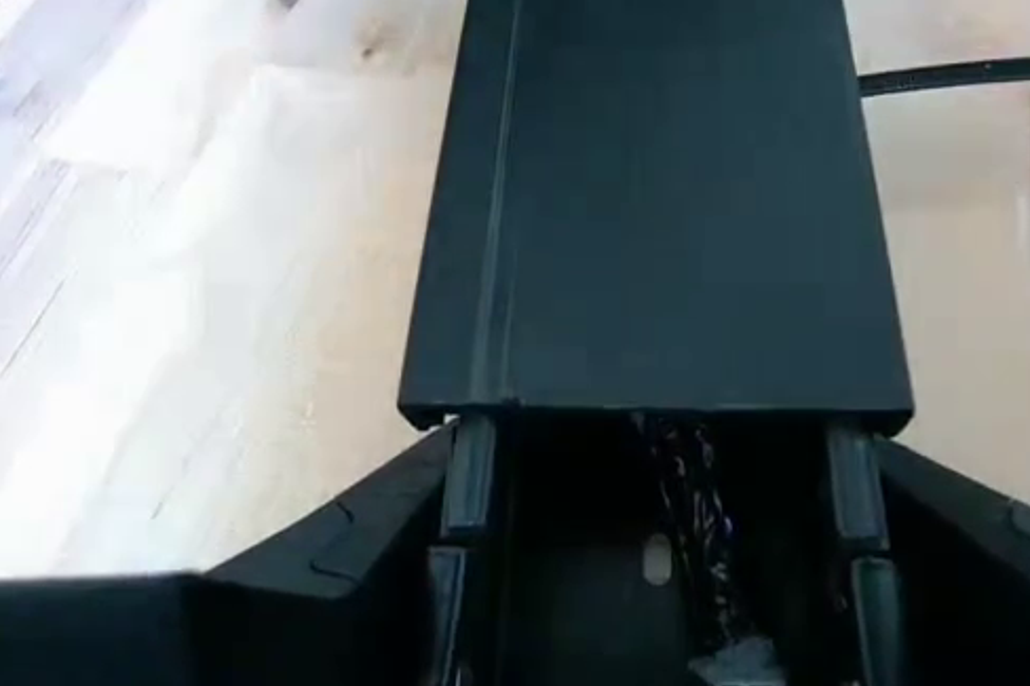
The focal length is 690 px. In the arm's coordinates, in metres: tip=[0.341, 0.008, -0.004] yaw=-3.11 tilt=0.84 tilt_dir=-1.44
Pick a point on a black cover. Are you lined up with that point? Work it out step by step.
Black cover: pixel (659, 275)
Spot straight below the gripper: (656, 451)
Offset right in the picture ≈ 0.002 m
Offset up in the picture ≈ 0.014 m
Picture right, in the arm's axes = (cos(yaw), sin(yaw)) = (cos(-3.11), sin(-3.11)) = (-1.000, -0.032)
Picture up, in the arm's axes = (-sin(yaw), cos(yaw)) = (0.032, -1.000)
Move = offset right × picture right + offset up × picture up = 0.002 × (-1.000, -0.032) + 0.014 × (0.032, -1.000) = (-0.002, -0.014) m
Target = tip + move = (0.341, 0.008) + (-0.002, -0.014) = (0.339, -0.006) m
Distance to move = √((-0.002)² + (-0.014)²) = 0.014 m
Lined up (within 0.02 m)? 0.014 < 0.02, so yes
